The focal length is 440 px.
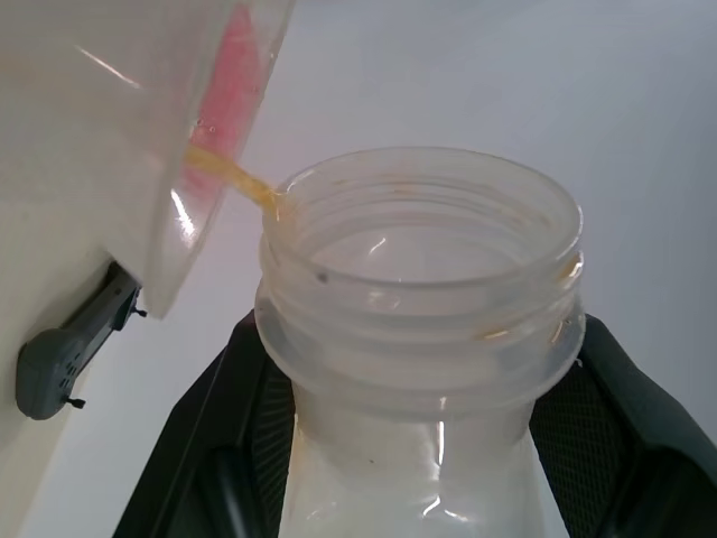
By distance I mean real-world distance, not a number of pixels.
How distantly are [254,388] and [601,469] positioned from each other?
0.170ft

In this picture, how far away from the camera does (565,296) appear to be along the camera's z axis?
0.073 m

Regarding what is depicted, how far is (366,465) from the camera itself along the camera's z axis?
0.077 m

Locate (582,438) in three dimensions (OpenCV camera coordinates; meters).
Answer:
(0.036, 0.027, 0.068)

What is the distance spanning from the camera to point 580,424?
68 millimetres

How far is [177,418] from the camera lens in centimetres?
6.1

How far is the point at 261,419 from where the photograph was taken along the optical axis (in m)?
0.062

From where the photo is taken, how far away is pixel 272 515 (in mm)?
68

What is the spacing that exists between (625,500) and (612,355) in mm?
20

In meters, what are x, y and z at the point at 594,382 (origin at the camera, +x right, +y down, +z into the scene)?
(0.037, 0.017, 0.066)

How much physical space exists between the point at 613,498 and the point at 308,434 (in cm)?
4.7

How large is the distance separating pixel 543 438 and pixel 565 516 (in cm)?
1.2

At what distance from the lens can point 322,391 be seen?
0.066 metres

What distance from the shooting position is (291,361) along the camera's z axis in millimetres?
67

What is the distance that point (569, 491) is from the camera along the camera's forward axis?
0.070m

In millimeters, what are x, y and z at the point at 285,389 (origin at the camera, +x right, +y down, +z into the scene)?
(-10, 19, 71)
